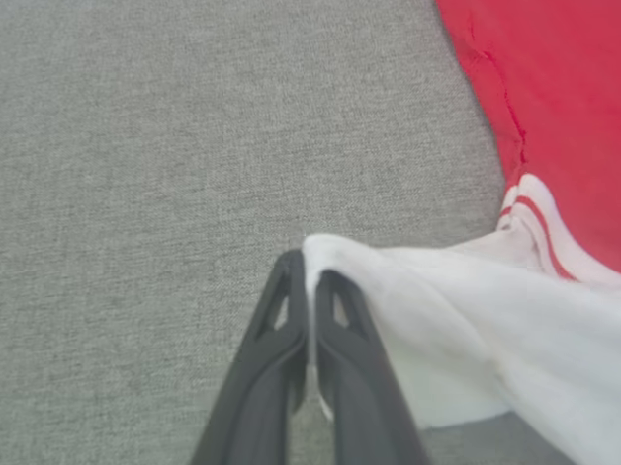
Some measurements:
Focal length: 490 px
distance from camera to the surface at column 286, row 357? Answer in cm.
8 centimeters.
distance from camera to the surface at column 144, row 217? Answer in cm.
19 centimeters.
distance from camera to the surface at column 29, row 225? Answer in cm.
19 centimeters.
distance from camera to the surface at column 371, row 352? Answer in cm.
8 centimeters.
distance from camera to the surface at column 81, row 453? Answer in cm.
15 centimeters.
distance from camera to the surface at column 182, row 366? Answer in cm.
16 centimeters.
